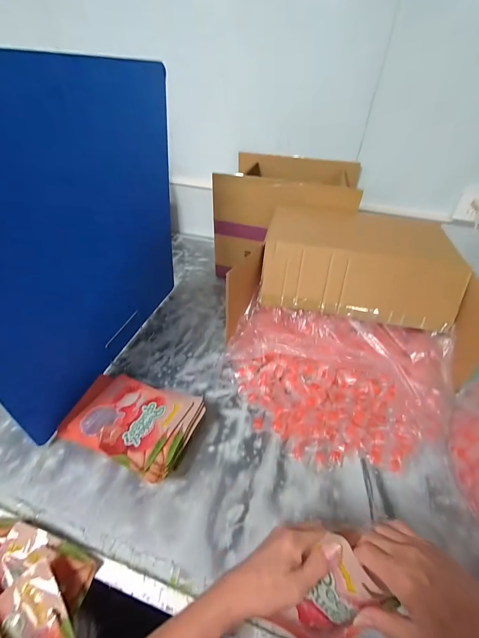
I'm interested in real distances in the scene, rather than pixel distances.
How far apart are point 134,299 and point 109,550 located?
0.535m

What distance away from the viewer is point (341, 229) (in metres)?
0.729

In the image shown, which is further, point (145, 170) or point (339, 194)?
point (339, 194)

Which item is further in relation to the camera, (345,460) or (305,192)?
(305,192)

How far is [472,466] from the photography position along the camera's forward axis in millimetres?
510

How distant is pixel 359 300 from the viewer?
67.9cm

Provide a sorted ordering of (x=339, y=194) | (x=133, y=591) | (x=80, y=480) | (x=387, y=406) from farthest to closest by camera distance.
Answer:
1. (x=339, y=194)
2. (x=387, y=406)
3. (x=80, y=480)
4. (x=133, y=591)

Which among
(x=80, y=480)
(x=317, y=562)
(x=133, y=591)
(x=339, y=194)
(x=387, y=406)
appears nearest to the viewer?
(x=317, y=562)

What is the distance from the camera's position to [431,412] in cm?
63.0

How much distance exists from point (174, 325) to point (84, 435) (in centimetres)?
38.4

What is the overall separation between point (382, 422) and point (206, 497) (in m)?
0.407

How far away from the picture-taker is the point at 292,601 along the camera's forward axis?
0.927ft

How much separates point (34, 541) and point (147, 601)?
0.205 meters

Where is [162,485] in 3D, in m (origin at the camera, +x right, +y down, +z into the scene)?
(-0.145, 0.313, 0.531)

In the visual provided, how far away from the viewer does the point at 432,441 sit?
0.608 metres

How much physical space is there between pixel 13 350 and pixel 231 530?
0.468 meters

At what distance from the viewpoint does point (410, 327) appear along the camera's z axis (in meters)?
0.663

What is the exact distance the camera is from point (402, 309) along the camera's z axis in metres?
0.662

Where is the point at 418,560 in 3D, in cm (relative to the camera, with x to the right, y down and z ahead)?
(15.9, 21.5, 25.1)

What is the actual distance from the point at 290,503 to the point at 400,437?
27.0 cm

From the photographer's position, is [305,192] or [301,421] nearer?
[301,421]

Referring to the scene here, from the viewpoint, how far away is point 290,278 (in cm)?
67.6

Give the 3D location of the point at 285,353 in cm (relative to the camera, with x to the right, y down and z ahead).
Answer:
(10.1, 7.5, 62.1)
